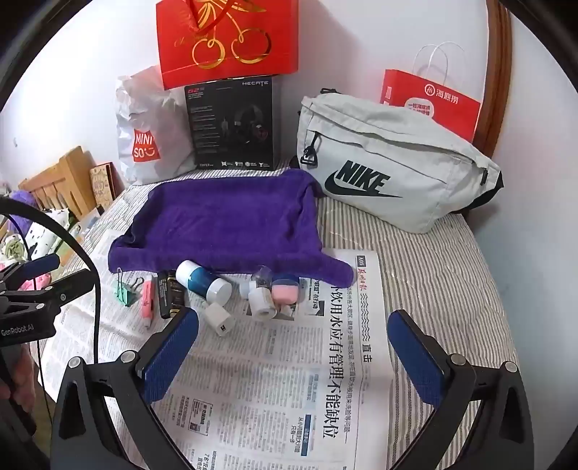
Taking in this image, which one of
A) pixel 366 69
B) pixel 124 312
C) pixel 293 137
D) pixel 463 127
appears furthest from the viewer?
pixel 293 137

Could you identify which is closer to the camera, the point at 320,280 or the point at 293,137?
the point at 320,280

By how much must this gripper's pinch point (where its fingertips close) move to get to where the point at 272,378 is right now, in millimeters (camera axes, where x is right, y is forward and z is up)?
(-24, 77, -105)

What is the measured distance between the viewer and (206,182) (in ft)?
1.401

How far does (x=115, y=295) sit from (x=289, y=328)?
28.2 centimetres

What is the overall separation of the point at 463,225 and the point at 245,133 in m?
0.544

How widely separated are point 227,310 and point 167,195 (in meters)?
0.311

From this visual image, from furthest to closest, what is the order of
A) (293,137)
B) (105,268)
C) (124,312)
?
(293,137)
(105,268)
(124,312)

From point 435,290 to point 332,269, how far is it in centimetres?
17.3

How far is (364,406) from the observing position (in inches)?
7.22

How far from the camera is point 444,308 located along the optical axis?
0.263m

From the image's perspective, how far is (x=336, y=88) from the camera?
0.430 metres

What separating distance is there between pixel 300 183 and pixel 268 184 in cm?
6.4

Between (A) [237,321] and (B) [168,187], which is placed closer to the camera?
(A) [237,321]

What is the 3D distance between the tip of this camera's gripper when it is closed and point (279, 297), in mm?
142

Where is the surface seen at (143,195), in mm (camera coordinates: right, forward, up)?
(-385, 466, 129)

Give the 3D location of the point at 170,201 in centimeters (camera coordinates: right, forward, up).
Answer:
(-26.4, 41.9, 9.4)

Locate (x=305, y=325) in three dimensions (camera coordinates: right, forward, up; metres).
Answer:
(0.014, 0.255, -0.096)

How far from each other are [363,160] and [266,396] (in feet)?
1.218

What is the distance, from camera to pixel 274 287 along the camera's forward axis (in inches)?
10.76

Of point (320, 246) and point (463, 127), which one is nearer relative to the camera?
point (320, 246)

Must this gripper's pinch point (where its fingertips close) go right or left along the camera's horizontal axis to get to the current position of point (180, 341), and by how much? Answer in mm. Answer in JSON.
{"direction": "left", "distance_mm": 50}

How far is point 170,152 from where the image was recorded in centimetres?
44.7

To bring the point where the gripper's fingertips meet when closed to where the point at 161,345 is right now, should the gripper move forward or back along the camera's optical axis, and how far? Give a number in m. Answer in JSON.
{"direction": "back", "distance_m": 0.061}

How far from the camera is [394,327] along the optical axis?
0.097 m

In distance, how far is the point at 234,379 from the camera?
0.203m

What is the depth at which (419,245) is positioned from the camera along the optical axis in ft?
1.161
